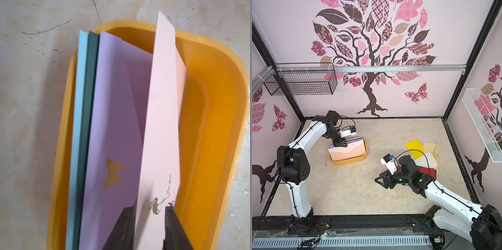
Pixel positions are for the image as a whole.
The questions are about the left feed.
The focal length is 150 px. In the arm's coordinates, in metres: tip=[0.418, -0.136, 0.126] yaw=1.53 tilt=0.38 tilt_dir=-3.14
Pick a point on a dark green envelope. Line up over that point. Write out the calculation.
Dark green envelope: at (90, 93)
Where the gripper would land: (145, 216)
Error right in the picture ≈ -0.046 m
Error up in the picture ≈ 0.076 m
Picture right, in the arm's axes = (cos(yaw), sin(yaw)) = (cos(1.53), sin(1.53)) = (0.041, 0.999)
Picture up, in the arm's axes = (-sin(yaw), cos(yaw)) = (-0.999, 0.041)
Move = error right · picture right + error up · picture up = -0.046 · (0.041, 0.999) + 0.076 · (-0.999, 0.041) = (-0.078, -0.043) m
New position = tip + move = (0.418, -0.136) + (-0.078, -0.043) = (0.340, -0.179) m
Length of the move = √((-0.078)² + (-0.043)²) = 0.089 m
Lined up to begin with (within 0.02 m)? 0.089 ≥ 0.02, so no
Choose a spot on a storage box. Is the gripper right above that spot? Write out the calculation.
Storage box: at (242, 97)
Where the gripper would land: (145, 216)
Error right in the picture ≈ 0.088 m
Error up in the picture ≈ 0.074 m
Picture right, in the arm's axes = (cos(yaw), sin(yaw)) = (cos(1.53), sin(1.53)) = (0.041, 0.999)
Picture up, in the arm's axes = (-sin(yaw), cos(yaw)) = (-0.999, 0.041)
Move = error right · picture right + error up · picture up = 0.088 · (0.041, 0.999) + 0.074 · (-0.999, 0.041) = (-0.070, 0.091) m
New position = tip + move = (0.418, -0.136) + (-0.070, 0.091) = (0.348, -0.045) m
Length of the move = √((-0.070)² + 0.091²) = 0.115 m
Lined up (within 0.02 m)? 0.115 ≥ 0.02, so no
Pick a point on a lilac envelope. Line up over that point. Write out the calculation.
Lilac envelope: at (116, 104)
Where the gripper would land: (145, 216)
Error right in the picture ≈ -0.026 m
Error up in the picture ≈ 0.067 m
Picture right, in the arm's axes = (cos(yaw), sin(yaw)) = (cos(1.53), sin(1.53)) = (0.041, 0.999)
Picture up, in the arm's axes = (-sin(yaw), cos(yaw)) = (-0.999, 0.041)
Move = error right · picture right + error up · picture up = -0.026 · (0.041, 0.999) + 0.067 · (-0.999, 0.041) = (-0.068, -0.023) m
New position = tip + move = (0.418, -0.136) + (-0.068, -0.023) = (0.350, -0.159) m
Length of the move = √((-0.068)² + (-0.023)²) = 0.072 m
Lined up to begin with (within 0.02 m)? 0.072 ≥ 0.02, so no
